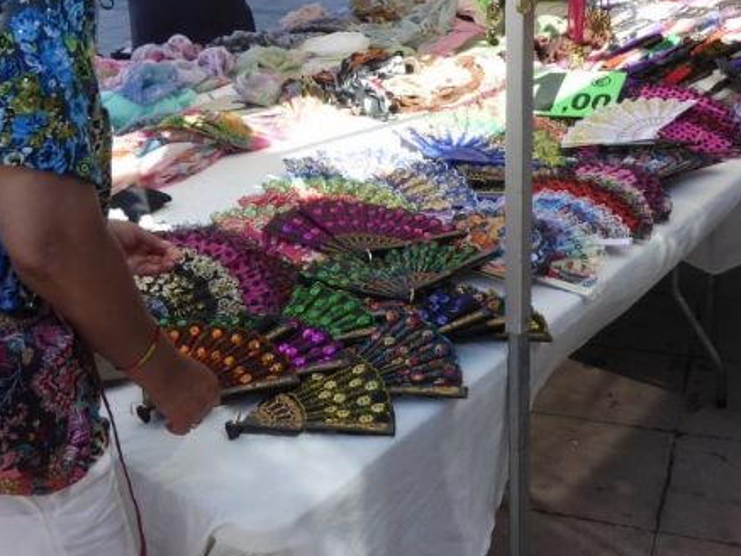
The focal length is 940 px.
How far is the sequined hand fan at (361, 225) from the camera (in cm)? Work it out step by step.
Edges: (264, 231), (459, 231)
Physical size ~ 39.9 cm
Size in the image = 459 - 264 = 195 px
Depth = focal length * physical size / size in the image = 940 * 39.9 / 195 = 192.3 cm
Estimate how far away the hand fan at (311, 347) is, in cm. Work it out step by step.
Edges: (276, 349), (345, 349)
Physical size ~ 11.2 cm
Size in the image = 345 - 276 = 69 px
Depth = focal length * physical size / size in the image = 940 * 11.2 / 69 = 152.6 cm
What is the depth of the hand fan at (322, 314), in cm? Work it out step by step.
Edges: (290, 294), (375, 327)
Physical size ~ 15.8 cm
Size in the image = sqrt((375 - 290)**2 + (327 - 294)**2) = 91 px
Depth = focal length * physical size / size in the image = 940 * 15.8 / 91 = 163.2 cm
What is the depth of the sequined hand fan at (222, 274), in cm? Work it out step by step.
Edges: (162, 230), (286, 304)
Physical size ~ 25.8 cm
Size in the image = sqrt((286 - 162)**2 + (304 - 230)**2) = 144 px
Depth = focal length * physical size / size in the image = 940 * 25.8 / 144 = 168.4 cm
